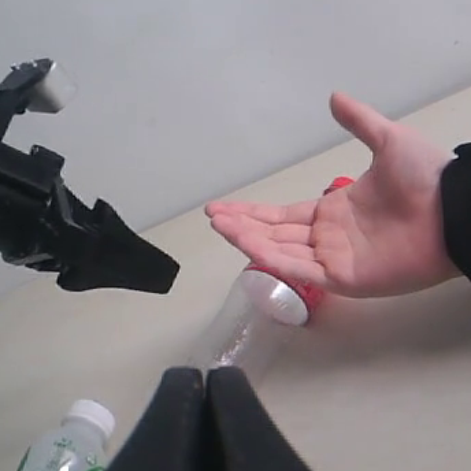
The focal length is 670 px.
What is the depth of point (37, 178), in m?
0.403
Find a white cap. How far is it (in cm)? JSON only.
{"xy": [85, 410], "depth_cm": 53.6}
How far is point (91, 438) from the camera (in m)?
0.519
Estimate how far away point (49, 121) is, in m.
0.823
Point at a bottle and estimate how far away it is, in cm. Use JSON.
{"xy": [264, 307], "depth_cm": 50.0}
